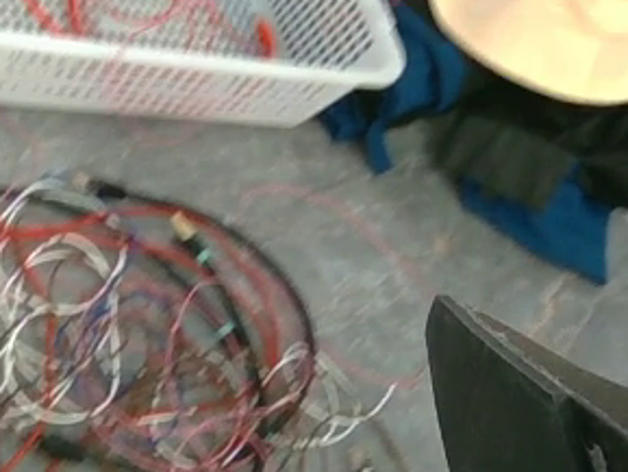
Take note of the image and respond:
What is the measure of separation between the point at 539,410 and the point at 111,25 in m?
0.63

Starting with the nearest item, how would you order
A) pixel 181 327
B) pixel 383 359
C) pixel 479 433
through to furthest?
pixel 479 433
pixel 181 327
pixel 383 359

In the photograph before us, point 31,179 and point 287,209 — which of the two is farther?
point 287,209

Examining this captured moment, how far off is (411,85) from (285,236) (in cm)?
18.1

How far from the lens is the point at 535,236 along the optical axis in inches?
31.20

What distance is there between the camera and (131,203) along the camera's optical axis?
0.60 metres

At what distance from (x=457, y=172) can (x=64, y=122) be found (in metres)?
0.36

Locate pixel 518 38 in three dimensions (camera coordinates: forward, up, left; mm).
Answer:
(766, 172, -175)

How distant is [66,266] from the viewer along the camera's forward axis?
1.778 ft

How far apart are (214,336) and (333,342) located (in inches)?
3.86

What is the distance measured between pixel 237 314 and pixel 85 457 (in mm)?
151

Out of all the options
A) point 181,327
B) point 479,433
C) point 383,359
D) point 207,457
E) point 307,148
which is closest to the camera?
point 479,433

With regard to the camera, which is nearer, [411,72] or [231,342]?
[231,342]

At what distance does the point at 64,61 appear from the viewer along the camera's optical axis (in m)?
0.53

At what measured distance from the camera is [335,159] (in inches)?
29.03

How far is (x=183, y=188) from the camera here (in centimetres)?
63.5

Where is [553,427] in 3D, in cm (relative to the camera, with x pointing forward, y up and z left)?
(10.4, -2.2, -2.7)

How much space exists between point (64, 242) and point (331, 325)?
0.21m

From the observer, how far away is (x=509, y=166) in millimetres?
770

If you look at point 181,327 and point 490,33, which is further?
point 490,33

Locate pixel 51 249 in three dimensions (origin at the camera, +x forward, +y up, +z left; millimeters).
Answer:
(541, -9, 172)

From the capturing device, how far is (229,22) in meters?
0.75

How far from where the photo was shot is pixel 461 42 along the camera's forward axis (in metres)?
0.78
